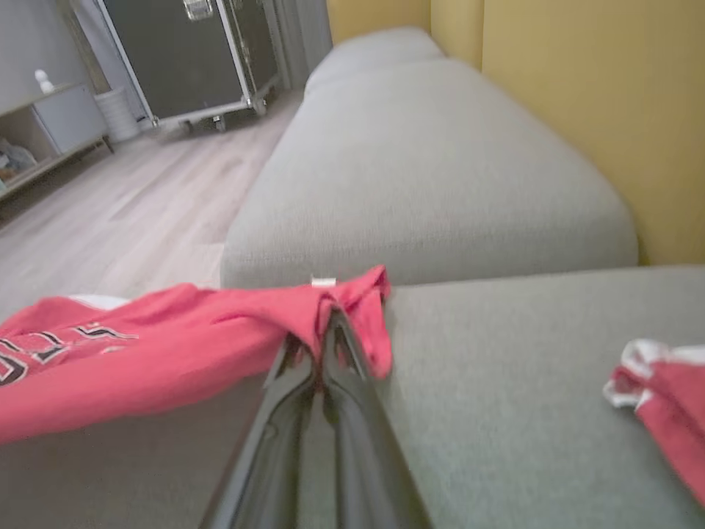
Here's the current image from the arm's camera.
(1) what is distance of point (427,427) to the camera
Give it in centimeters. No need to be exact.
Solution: Its depth is about 22 centimeters.
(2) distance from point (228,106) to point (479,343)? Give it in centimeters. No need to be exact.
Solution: Around 244 centimeters.
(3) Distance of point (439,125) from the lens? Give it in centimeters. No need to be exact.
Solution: Maybe 69 centimeters.
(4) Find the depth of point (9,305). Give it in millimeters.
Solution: I'd say 1109 millimeters.
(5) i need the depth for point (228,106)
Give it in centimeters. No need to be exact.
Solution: About 229 centimeters.
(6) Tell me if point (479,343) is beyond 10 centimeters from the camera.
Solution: Yes.
